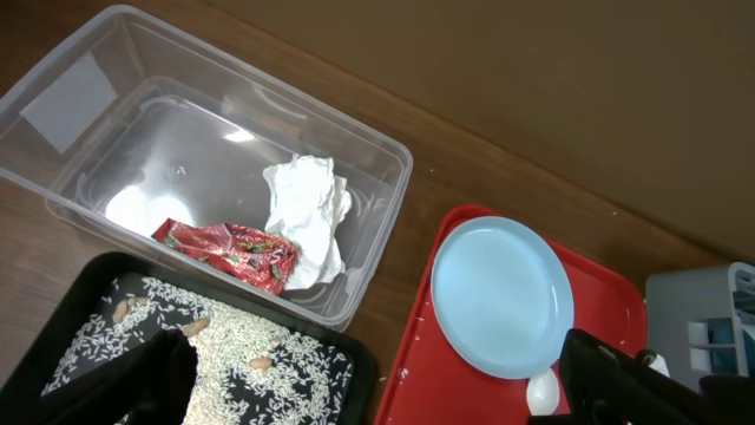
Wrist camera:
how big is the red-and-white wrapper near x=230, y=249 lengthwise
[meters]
0.138 meters
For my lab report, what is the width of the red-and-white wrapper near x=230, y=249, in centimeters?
4.6 centimeters
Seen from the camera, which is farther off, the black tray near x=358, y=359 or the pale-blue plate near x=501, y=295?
the pale-blue plate
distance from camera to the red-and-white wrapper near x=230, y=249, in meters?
0.378 meters
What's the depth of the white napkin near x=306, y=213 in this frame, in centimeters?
39.0 centimeters
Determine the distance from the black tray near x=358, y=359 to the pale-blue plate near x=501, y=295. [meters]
0.191 meters
